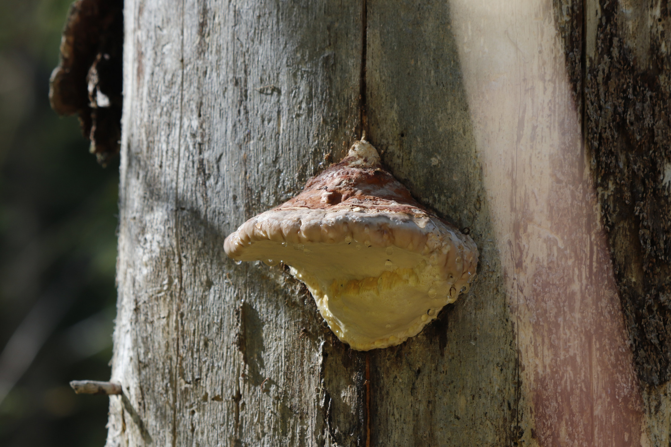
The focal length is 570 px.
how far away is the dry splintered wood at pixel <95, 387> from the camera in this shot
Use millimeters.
338 mm
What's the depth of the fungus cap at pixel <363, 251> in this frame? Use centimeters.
23.3 cm
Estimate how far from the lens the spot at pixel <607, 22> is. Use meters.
0.261 m
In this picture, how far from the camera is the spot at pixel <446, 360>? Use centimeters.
26.4 cm
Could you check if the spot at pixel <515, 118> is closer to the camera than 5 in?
no
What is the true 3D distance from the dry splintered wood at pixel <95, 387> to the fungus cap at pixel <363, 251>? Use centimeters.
20.5 cm
